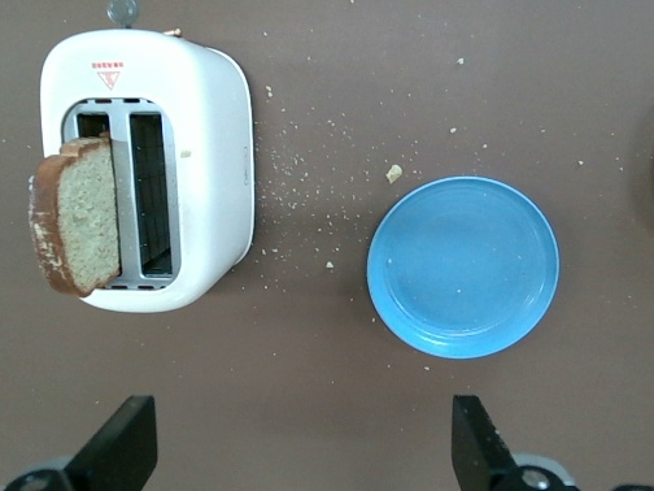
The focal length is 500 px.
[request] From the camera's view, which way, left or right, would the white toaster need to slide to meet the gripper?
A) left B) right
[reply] B) right
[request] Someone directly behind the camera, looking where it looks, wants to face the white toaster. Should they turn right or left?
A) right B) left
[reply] B) left
